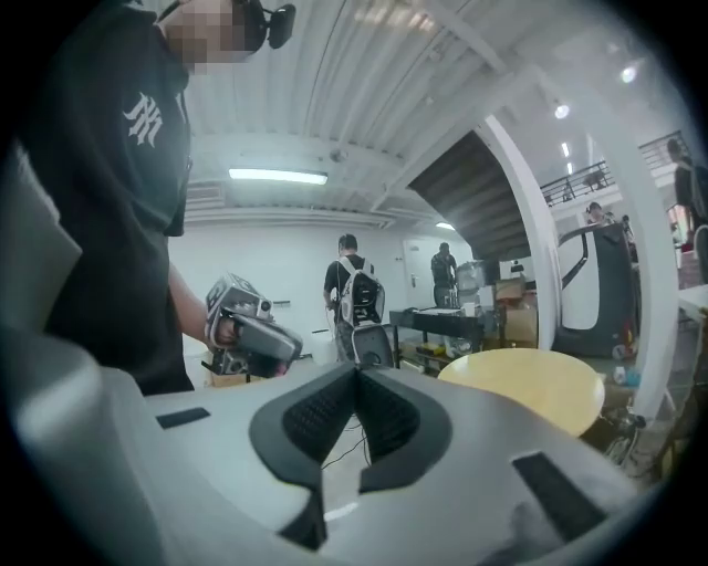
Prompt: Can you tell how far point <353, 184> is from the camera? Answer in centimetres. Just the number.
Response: 225.4

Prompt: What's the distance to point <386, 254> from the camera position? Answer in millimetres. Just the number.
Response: 3765

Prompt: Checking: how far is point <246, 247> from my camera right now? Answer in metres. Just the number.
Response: 2.687

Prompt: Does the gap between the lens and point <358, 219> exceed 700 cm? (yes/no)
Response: No.

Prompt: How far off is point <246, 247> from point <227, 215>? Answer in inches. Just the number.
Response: 25.8

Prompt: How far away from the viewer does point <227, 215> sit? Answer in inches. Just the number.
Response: 87.3

